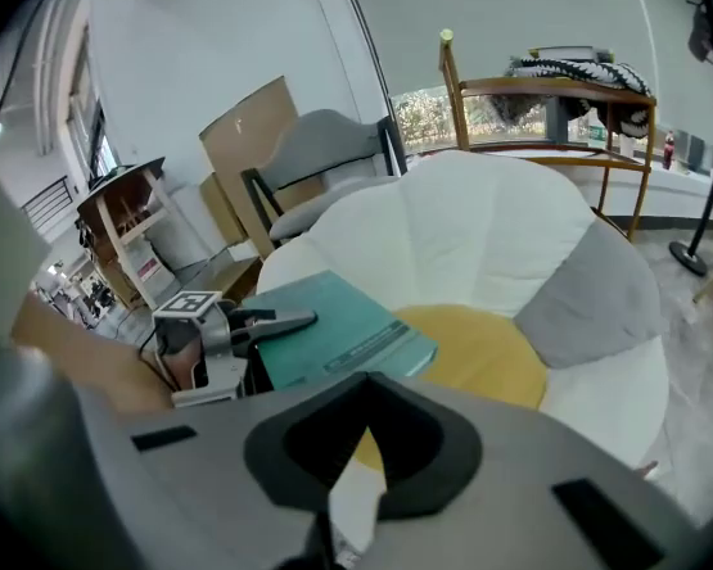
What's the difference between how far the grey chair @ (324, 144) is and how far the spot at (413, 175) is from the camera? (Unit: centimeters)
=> 29.8 cm
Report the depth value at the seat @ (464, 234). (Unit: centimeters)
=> 40.2 cm
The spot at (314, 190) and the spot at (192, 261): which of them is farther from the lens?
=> the spot at (192, 261)
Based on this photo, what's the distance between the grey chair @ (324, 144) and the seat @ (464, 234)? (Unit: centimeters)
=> 71.7 cm
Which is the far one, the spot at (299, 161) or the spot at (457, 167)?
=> the spot at (299, 161)
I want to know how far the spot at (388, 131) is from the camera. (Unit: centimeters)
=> 53.6 cm
